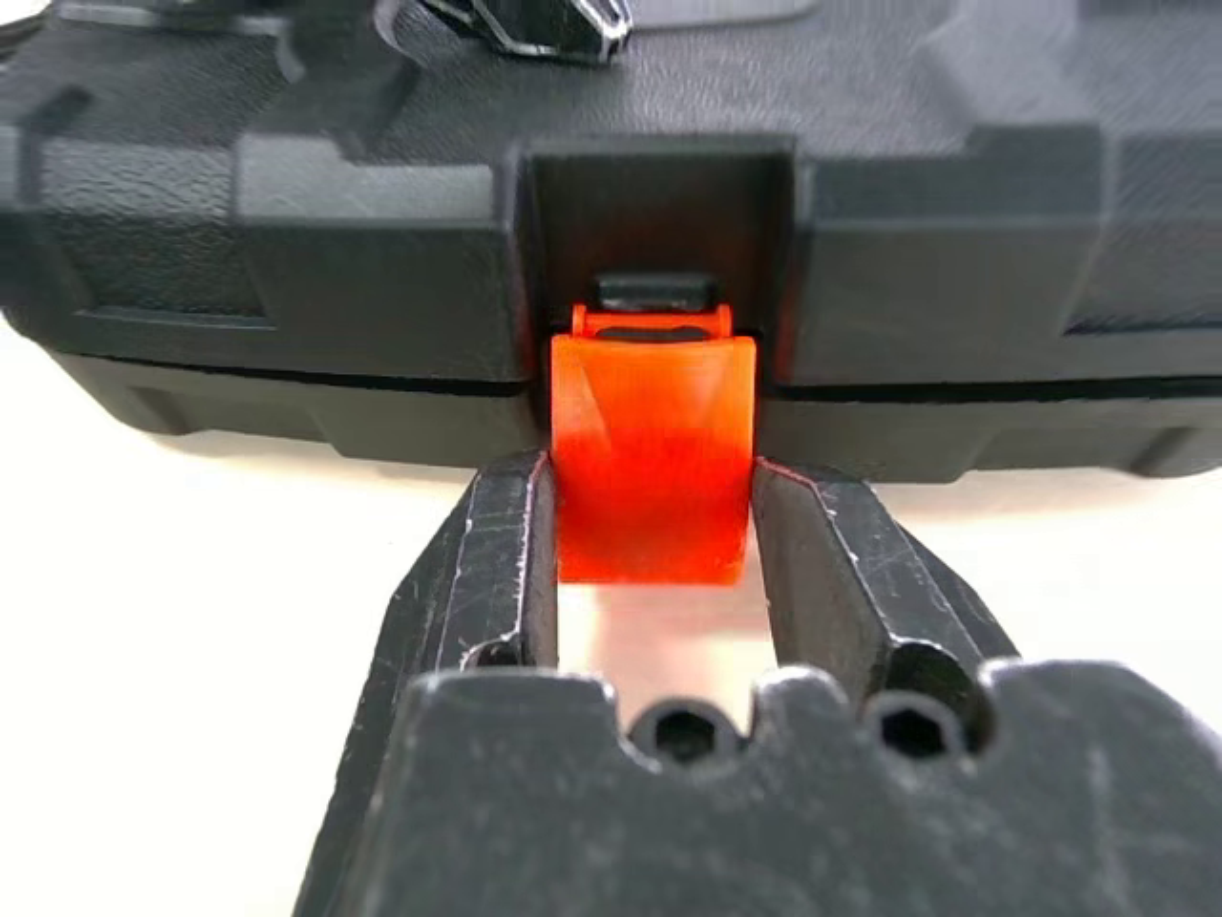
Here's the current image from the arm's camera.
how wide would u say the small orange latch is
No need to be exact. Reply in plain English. About 28 mm.
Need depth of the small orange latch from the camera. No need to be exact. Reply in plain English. Maybe 102 mm.
